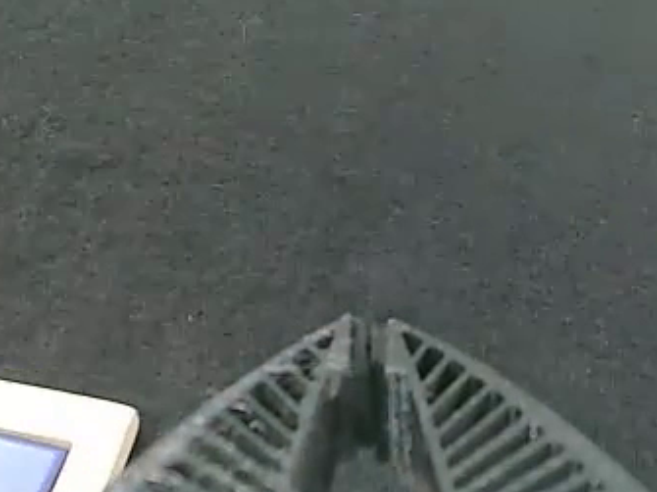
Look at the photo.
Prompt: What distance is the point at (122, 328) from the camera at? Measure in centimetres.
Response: I'd estimate 20.9 cm.

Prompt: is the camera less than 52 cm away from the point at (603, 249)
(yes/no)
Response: yes

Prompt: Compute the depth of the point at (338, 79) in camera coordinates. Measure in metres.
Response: I'd say 0.254 m.

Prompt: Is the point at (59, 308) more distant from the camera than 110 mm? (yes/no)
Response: yes

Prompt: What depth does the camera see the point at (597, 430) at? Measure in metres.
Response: About 0.198 m from the camera.

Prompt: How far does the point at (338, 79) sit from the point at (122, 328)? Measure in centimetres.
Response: Just about 9.3 cm.

